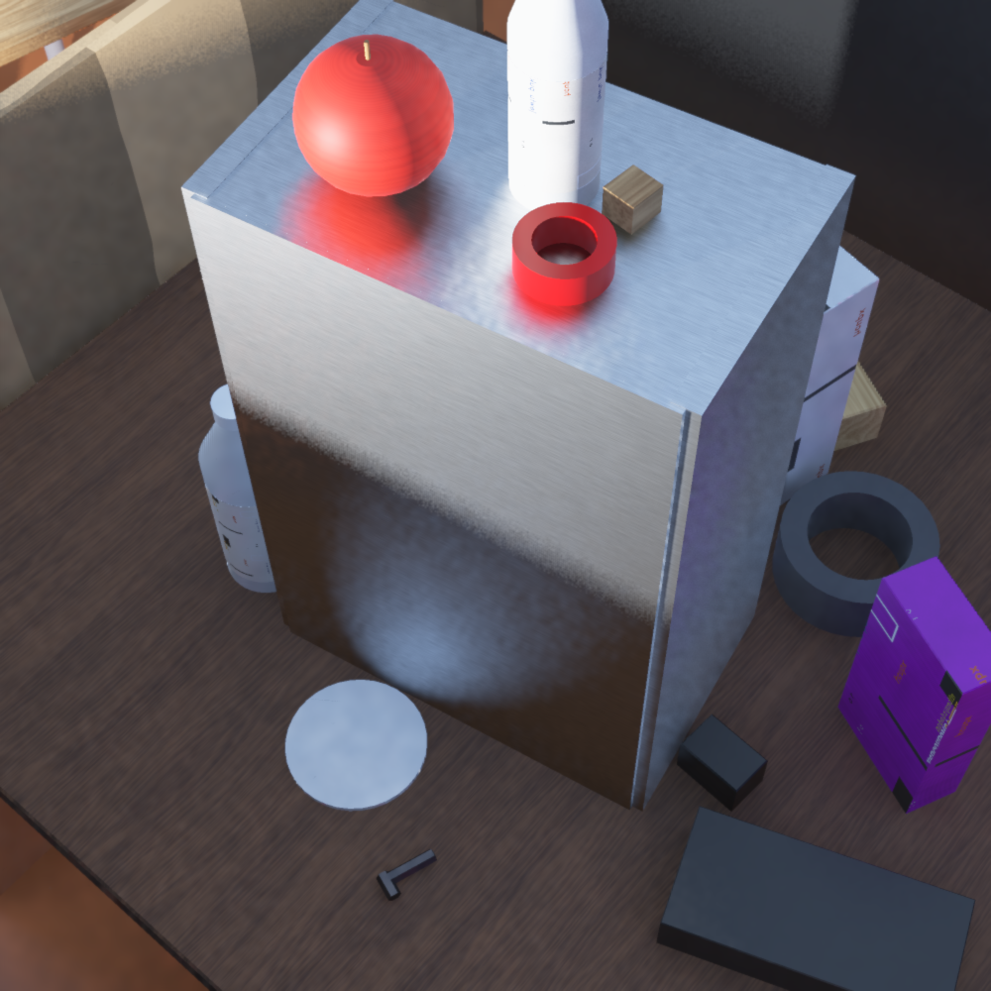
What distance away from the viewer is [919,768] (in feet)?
3.530

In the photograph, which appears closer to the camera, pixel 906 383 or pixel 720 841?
pixel 720 841

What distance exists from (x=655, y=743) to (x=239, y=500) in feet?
1.076

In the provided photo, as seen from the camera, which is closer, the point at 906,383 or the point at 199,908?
the point at 199,908

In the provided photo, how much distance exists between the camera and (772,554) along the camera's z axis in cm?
124.4

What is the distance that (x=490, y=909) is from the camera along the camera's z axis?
1090mm

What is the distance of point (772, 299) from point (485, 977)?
50.5 centimetres

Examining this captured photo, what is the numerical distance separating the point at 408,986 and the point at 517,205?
20.45 inches

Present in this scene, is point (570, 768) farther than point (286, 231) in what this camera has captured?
Yes

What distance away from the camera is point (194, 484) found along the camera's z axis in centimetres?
128.8

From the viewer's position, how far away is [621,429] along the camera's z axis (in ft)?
2.608

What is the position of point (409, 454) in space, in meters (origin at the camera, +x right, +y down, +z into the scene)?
(-0.048, -0.023, 0.921)

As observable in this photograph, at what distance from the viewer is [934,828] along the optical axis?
1.118m

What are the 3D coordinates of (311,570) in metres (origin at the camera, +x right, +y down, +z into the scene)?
(-0.124, 0.050, 1.109)

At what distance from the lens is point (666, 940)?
106.5cm

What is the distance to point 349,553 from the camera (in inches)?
41.67

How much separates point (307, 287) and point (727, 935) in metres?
0.494
